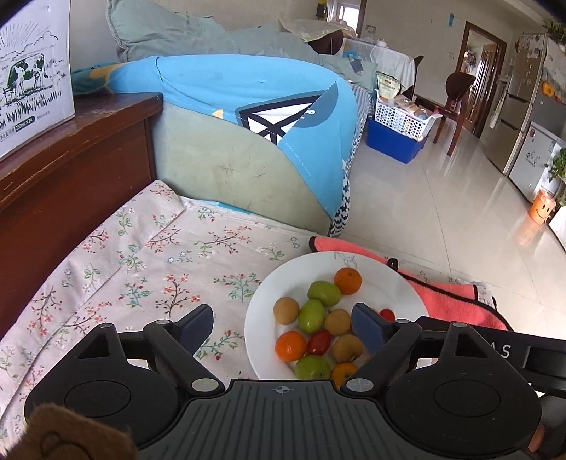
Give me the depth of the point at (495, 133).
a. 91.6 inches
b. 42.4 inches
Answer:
a
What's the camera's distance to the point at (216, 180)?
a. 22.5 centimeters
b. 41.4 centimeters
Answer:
b
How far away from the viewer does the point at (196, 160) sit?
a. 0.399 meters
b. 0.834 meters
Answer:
a
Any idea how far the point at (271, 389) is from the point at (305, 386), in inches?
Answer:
0.3 inches.
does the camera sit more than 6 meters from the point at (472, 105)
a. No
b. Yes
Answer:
a
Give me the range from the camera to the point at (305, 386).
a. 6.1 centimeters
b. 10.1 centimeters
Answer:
a
